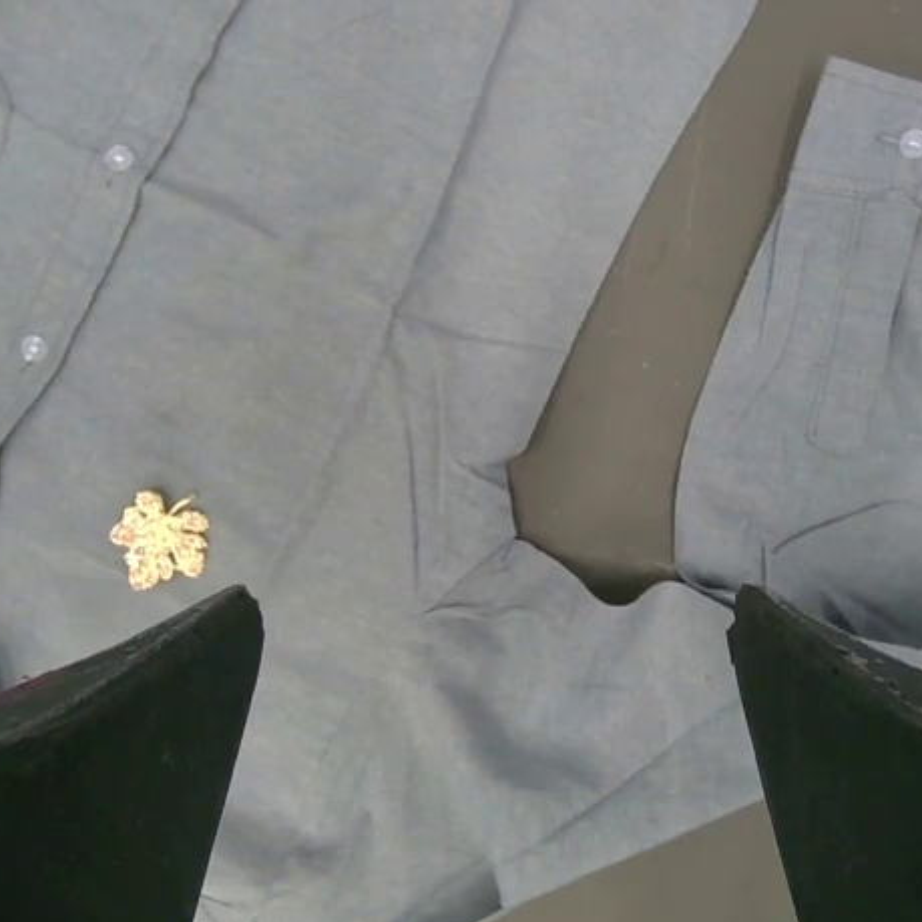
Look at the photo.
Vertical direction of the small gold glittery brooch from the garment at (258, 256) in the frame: down
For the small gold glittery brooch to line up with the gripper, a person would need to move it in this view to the right.
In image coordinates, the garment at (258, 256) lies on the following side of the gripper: left.
